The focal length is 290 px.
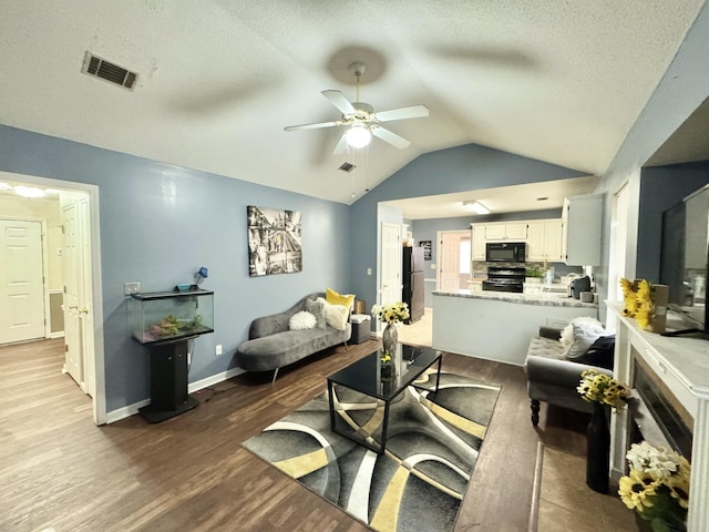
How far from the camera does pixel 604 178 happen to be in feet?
10.5

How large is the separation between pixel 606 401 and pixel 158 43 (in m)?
3.53

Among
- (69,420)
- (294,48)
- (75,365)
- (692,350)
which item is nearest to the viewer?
(692,350)

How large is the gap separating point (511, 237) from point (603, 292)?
2.99 meters

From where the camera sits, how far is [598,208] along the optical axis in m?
3.09

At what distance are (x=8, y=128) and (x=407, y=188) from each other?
438cm

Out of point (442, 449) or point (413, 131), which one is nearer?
point (442, 449)

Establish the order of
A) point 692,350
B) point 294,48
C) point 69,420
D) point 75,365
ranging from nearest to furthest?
point 692,350 → point 294,48 → point 69,420 → point 75,365

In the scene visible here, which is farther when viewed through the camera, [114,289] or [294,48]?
[114,289]

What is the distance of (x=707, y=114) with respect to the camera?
1.19 metres

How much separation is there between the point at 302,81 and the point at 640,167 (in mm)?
2593

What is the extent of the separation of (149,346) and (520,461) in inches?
129

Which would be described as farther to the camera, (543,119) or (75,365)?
(75,365)

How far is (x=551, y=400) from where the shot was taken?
2414 millimetres

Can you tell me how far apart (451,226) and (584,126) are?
484cm

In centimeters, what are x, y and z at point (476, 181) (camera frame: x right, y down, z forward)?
(176, -122, 412)

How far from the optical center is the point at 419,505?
5.75ft

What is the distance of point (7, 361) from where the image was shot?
3924mm

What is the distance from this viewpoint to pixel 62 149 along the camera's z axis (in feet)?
7.76

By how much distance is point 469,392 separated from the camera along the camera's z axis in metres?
3.17

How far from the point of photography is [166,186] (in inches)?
119

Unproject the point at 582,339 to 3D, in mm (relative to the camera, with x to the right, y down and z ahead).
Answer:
(1981, 641, 2496)

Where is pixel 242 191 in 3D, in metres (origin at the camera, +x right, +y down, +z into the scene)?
(-1.46, -0.97, 3.73)
